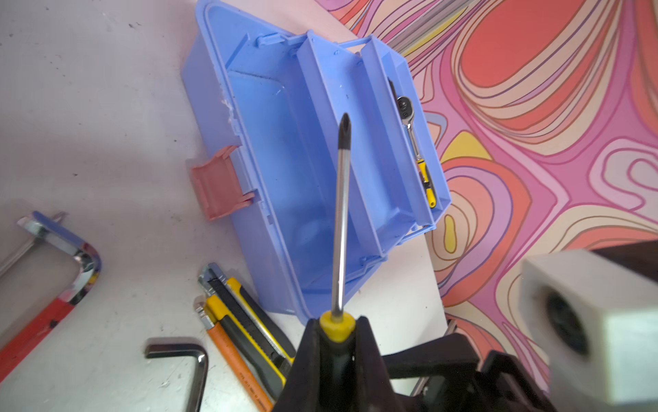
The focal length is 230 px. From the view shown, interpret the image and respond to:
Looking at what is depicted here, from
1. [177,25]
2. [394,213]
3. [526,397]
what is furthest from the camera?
[394,213]

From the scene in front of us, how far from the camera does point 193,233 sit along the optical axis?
7.95 inches

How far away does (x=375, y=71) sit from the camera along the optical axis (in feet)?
0.936

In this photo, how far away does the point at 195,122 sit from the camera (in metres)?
0.227

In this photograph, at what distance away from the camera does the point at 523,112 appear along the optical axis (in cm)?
50.4

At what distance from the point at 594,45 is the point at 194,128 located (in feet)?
2.291

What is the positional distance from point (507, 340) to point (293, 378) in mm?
688

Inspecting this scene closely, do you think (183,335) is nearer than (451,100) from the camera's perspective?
Yes

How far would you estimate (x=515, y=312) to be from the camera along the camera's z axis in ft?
1.732

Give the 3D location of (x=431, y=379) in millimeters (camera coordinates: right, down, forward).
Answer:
(60, 99, 138)

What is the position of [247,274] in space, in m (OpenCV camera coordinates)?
(-0.083, 0.067, 0.229)

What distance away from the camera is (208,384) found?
0.186 meters

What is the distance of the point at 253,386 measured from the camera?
0.657 feet

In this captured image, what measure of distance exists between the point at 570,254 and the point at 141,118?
0.933 feet

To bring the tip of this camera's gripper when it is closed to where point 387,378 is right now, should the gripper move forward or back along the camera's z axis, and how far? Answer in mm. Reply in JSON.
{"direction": "back", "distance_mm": 28}

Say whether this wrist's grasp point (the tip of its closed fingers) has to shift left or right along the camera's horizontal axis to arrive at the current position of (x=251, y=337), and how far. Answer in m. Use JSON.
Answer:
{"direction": "left", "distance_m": 0.070}

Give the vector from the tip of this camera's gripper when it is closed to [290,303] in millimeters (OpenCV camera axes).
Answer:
(-32, 27, 96)

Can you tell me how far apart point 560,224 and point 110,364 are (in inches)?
27.54

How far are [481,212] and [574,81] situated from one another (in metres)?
0.292

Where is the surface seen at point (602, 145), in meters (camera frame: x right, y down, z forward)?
(0.511, -0.099, 0.433)

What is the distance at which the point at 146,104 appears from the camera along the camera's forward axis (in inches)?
7.83

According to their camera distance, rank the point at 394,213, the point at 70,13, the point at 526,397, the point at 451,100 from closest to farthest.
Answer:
the point at 526,397 < the point at 70,13 < the point at 394,213 < the point at 451,100

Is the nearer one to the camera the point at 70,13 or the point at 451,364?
the point at 451,364

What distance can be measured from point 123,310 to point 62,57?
0.175 meters

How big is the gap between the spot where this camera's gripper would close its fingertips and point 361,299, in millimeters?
274

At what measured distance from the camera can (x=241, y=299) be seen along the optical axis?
0.207 meters

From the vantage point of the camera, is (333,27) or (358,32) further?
(358,32)
